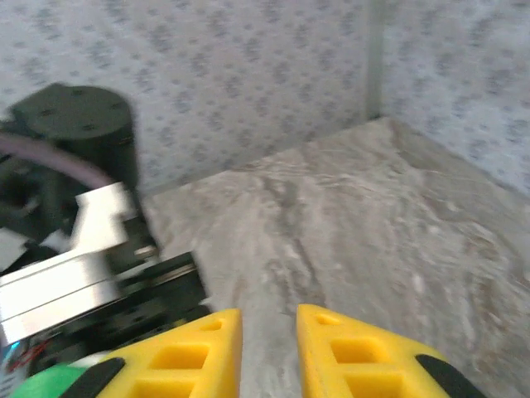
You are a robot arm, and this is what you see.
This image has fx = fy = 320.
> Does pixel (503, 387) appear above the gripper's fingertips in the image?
no
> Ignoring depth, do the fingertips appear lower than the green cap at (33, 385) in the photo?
no
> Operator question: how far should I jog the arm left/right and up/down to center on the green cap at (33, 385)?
7.4 cm to the left and 2.3 cm down
